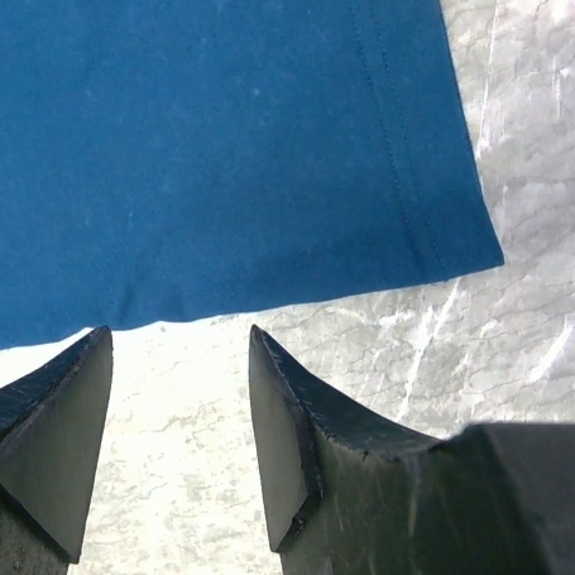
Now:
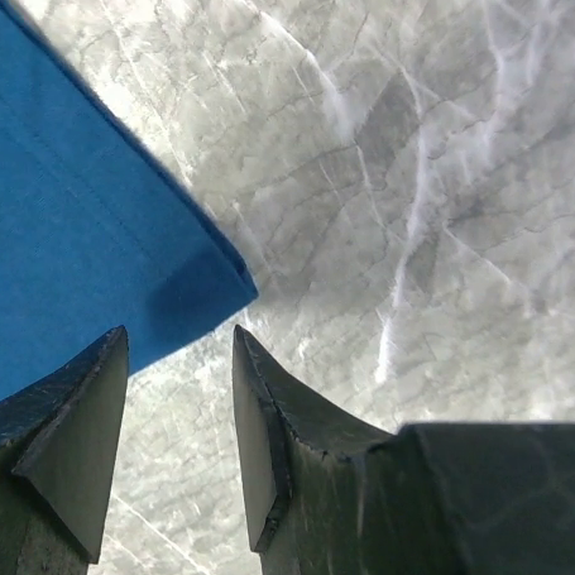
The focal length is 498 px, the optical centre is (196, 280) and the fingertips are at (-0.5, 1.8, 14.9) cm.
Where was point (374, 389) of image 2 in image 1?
[524, 384]
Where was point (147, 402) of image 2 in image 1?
[321, 331]
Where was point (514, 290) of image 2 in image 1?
out of view
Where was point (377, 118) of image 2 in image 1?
out of view
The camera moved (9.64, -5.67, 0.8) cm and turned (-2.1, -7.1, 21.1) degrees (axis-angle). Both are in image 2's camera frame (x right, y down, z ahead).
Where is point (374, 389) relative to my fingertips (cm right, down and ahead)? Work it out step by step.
Match in image 1: (524, 384)
Lens distortion: small
Without the rotation = (524, 384) rotated by (2.1, 7.1, -21.1) degrees = (633, 226)
Parallax in x = 633 - 374 = 259 px
Pixels from centre = 633 - 196 = 437 px
Depth = (focal length * move right - pixels from centre * move ahead) / parallax = (498 * 9.64 - 437 * 0.8) / 259 = (4800.72 - 349.6) / 259 = 4451.12 / 259 = 17.2 cm
Right of the camera = (x - centre x) * depth / focal length = (374 - 196) * 17.2 / 498 = 6.1 cm
Down from the camera = (y - centre y) * depth / focal length = (389 - 280) * 17.2 / 498 = 3.8 cm
From the fingertips = (right, down, depth) - fingertips = (6.1, 3.8, 17.2) - (-0.5, 1.8, 14.9) = (6.6, 2.0, 2.3) cm
Is that point where the fingertips would close? no
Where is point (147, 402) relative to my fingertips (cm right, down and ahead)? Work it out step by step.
Match in image 1: (321, 331)
Lens distortion: small
Without the rotation = (321, 331) rotated by (2.1, 7.1, -21.1) degrees = (395, 253)
Parallax in x = 395 - 147 = 248 px
Pixels from centre = 395 - 196 = 199 px
Depth = (focal length * move right - pixels from centre * move ahead) / parallax = (498 * 9.64 - 199 * 0.8) / 248 = (4800.72 - 159.2) / 248 = 4641.52 / 248 = 18.7 cm
Right of the camera = (x - centre x) * depth / focal length = (147 - 196) * 18.7 / 498 = -1.8 cm
Down from the camera = (y - centre y) * depth / focal length = (402 - 280) * 18.7 / 498 = 4.6 cm
From the fingertips = (right, down, depth) - fingertips = (-1.8, 4.6, 18.7) - (-0.5, 1.8, 14.9) = (-1.3, 2.8, 3.8) cm
Is that point where the fingertips would close? no
